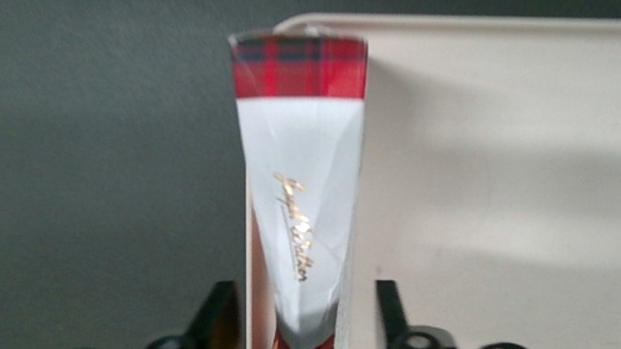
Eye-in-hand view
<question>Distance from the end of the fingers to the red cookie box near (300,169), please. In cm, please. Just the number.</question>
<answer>5.7</answer>
